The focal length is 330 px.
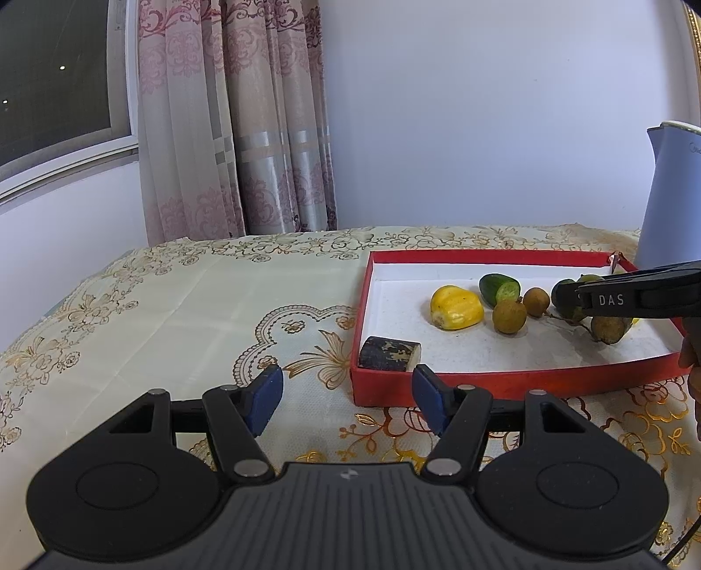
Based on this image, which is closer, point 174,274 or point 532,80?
point 174,274

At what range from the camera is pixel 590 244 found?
41.6 cm

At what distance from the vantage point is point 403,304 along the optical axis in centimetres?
31.2

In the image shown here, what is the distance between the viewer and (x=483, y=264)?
1.104 ft

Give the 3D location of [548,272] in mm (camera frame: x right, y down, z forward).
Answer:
(226, -15, 327)

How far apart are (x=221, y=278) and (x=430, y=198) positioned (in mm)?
864

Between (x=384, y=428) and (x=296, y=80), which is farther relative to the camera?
(x=296, y=80)

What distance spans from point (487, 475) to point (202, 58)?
0.867 meters

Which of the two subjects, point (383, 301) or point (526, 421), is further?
point (383, 301)

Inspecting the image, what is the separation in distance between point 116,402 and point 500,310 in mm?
330

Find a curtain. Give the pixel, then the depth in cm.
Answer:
(237, 132), 72.7 cm

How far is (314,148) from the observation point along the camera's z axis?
970mm

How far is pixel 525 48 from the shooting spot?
2.228ft

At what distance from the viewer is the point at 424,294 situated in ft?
1.060

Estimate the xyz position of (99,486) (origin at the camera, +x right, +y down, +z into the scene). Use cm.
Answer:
(-5.2, 4.1, 4.3)

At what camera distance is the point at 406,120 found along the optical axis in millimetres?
999

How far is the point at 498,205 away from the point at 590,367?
0.929 metres

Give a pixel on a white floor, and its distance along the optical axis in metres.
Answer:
[468,351], 0.242 metres

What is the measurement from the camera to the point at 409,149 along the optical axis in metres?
1.043
